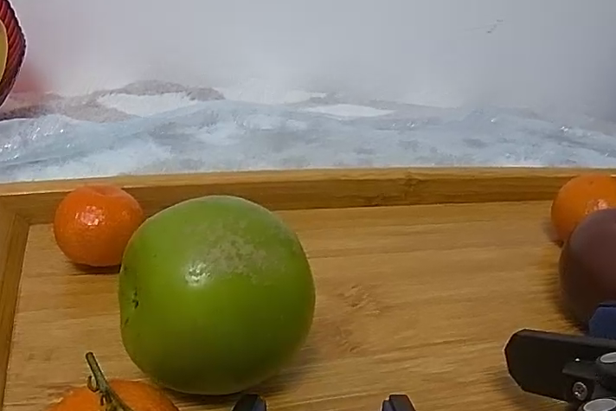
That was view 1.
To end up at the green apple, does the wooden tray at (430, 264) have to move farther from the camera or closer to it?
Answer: Closer
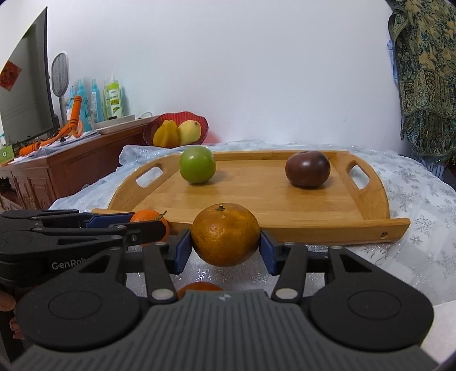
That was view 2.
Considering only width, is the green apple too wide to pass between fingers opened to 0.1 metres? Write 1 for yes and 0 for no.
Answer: 0
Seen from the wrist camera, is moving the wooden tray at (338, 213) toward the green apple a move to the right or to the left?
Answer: Left
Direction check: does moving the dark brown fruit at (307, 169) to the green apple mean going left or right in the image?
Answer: Left
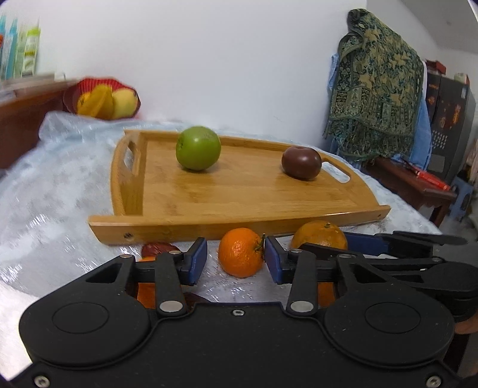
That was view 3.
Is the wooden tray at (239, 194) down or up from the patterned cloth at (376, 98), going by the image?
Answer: Down
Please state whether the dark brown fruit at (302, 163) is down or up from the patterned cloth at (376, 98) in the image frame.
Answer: Down
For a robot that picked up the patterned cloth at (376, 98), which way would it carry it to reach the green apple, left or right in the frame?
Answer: Left
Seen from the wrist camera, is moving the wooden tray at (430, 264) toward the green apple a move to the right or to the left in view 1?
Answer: Left
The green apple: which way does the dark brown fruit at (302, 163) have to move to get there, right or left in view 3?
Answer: Left
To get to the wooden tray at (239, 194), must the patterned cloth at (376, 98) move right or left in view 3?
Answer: Left
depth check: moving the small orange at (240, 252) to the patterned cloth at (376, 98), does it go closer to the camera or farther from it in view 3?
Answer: Farther
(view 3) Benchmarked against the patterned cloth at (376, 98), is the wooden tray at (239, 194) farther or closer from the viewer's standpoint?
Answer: Closer
